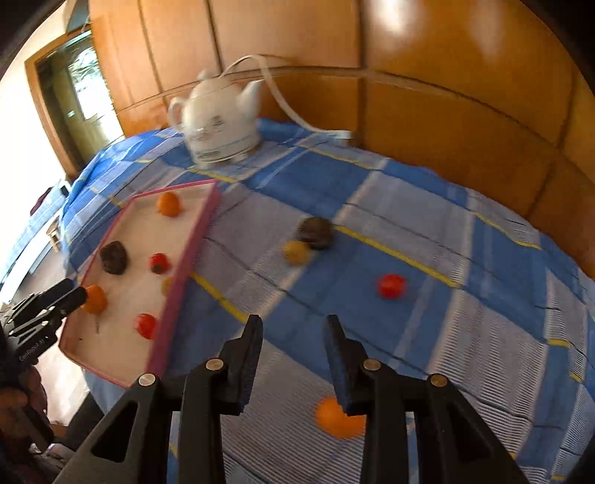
Input: What's the distance from my viewpoint to the surface at 272,155? Report lengths in inches.
Output: approximately 15.8 inches
Input: What's the distance from my viewpoint to the surface at 482,285? Report lengths in inches.
Output: approximately 8.1 inches
Input: What's the distance from my viewpoint to the surface at 441,199? Report lengths in inches.
Output: approximately 11.6 inches
Input: What's the distance from my viewpoint to the surface at 372,373? Report lengths in inches.
Output: approximately 2.8 inches
Input: What's the distance from my viewpoint to the surface at 352,110? Report lengths in inches.
Output: approximately 14.4 inches
